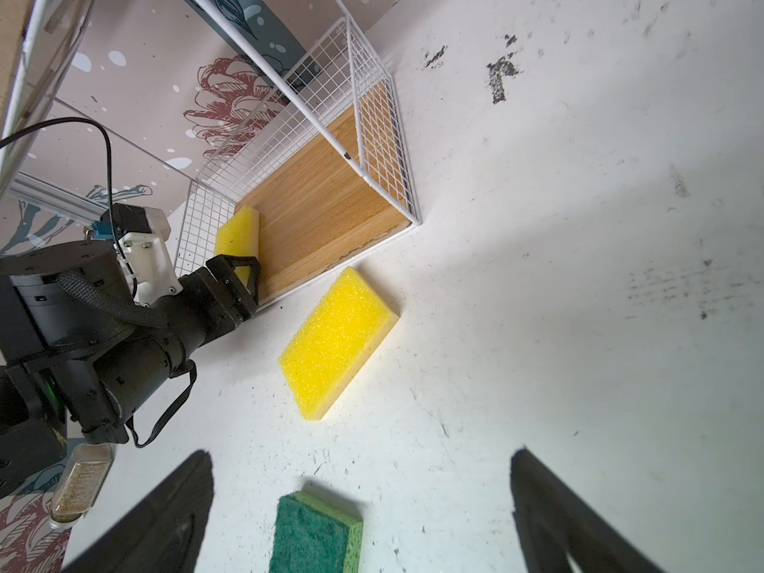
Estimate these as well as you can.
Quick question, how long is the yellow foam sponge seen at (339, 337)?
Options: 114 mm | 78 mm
114 mm
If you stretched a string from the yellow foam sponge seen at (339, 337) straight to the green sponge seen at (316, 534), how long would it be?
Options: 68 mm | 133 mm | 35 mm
133 mm
